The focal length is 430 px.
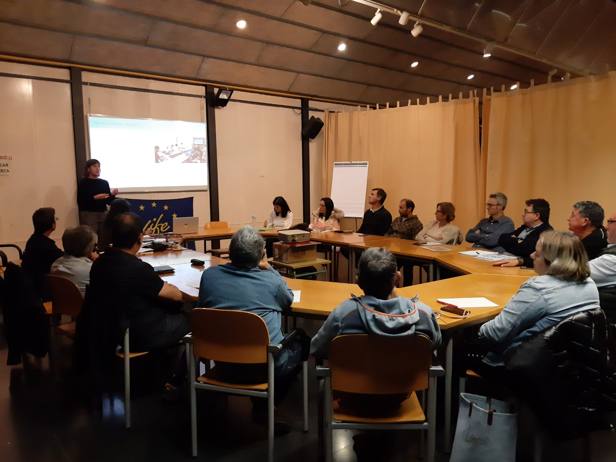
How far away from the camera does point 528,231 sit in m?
3.91

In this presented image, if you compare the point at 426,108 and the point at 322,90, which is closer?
the point at 426,108

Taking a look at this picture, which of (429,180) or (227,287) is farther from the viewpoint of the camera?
(429,180)

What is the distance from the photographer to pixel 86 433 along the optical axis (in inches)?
92.2

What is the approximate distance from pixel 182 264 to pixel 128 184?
3.03 metres

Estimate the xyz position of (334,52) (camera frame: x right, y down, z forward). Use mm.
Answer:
(423, -2868, 6953)

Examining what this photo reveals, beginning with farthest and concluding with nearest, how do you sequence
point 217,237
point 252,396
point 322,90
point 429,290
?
point 322,90 > point 217,237 > point 429,290 > point 252,396

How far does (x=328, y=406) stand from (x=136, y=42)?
17.9ft

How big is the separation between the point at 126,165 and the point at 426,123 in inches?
171

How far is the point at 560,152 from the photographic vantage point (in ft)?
17.0

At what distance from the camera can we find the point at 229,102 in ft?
23.0

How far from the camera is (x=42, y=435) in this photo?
2.32m

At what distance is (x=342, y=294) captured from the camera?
2607 millimetres

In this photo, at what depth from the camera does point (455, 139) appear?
618 cm

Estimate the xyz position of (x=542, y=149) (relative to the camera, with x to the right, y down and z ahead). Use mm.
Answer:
(2877, -999, 5313)

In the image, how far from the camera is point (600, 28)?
682 centimetres

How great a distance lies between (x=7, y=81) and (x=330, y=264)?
461 centimetres

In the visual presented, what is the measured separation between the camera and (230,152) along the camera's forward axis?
23.2ft

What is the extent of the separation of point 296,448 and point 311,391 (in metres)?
0.63

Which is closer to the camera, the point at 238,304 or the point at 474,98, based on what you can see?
the point at 238,304

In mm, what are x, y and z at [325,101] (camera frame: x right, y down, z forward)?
(321, -2445, 8180)

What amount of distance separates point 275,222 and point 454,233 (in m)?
2.50

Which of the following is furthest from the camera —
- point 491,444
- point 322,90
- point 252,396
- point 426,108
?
point 322,90
